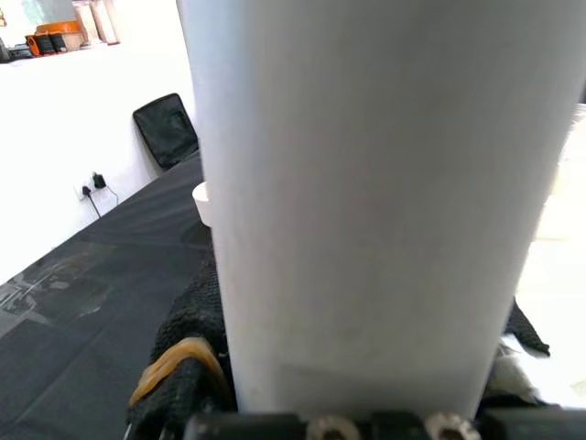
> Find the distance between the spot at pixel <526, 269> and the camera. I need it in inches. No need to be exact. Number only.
10
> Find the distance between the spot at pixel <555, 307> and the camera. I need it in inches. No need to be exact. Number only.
9
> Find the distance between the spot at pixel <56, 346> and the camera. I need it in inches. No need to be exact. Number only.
11
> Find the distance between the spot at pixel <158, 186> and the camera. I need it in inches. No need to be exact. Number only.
20
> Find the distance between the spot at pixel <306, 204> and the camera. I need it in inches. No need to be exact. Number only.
2
